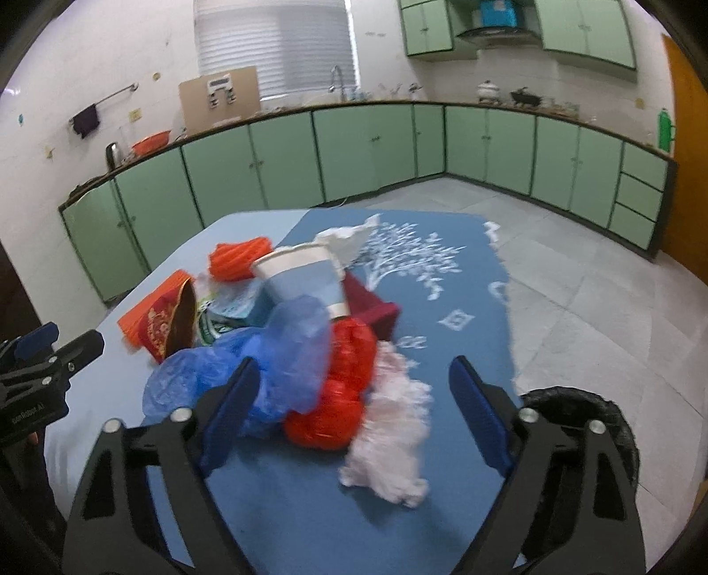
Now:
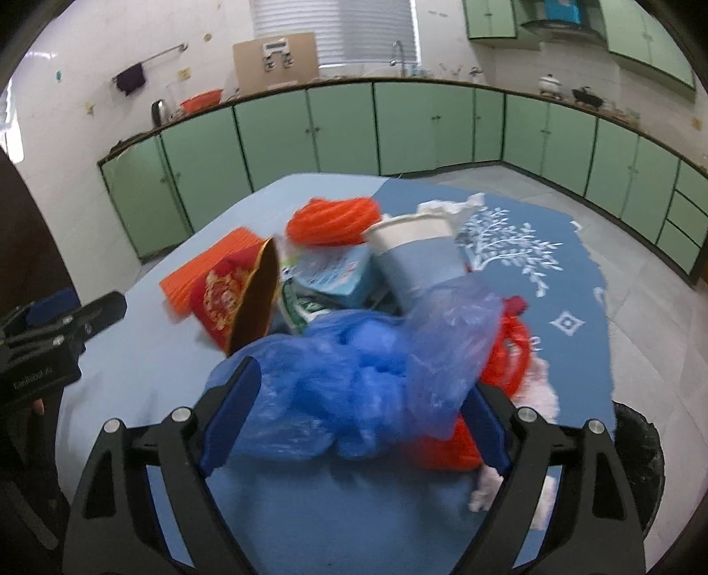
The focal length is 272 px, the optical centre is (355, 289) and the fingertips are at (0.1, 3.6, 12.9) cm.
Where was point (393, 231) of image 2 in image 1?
[271, 263]
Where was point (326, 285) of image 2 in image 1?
[233, 312]
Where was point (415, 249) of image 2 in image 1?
[291, 275]
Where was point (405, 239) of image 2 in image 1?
[282, 269]
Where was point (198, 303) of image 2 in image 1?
[144, 335]
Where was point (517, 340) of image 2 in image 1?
[358, 339]
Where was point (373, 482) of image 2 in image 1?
[268, 461]
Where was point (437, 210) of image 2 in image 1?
[328, 238]
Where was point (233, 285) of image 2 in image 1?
[167, 318]
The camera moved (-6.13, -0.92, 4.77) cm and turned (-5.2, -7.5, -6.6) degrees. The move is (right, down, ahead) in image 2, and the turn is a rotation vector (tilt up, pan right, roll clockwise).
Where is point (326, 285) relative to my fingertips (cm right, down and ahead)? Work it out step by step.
Match in image 1: (233, 312)
Lens distortion: too large to triangulate
Estimated depth ≈ 20.1 cm
Right of the camera = (x - centre x) · depth / focal length = (326 - 355) · 20.1 / 272 = -2.1 cm
Down from the camera = (y - centre y) · depth / focal length = (285 - 289) · 20.1 / 272 = -0.3 cm
From the fingertips = (right, down, depth) - fingertips = (-2.1, -0.3, 20.1) - (0.1, 3.6, 12.9) = (-2.2, -3.9, 7.2) cm
Would closing now pinch that exact spot? no
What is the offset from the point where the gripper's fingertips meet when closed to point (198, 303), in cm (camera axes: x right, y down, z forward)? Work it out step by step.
Match in image 1: (144, 335)
Lens distortion: too large to triangulate
Estimated depth ≈ 19.6 cm
Right of the camera ≈ -12.9 cm
Down from the camera ≈ 1.2 cm
From the fingertips = (right, down, depth) - fingertips = (-12.9, 1.2, 19.6) - (0.1, 3.6, 12.9) = (-13.0, -2.4, 6.7) cm
Would closing now pinch that exact spot? no
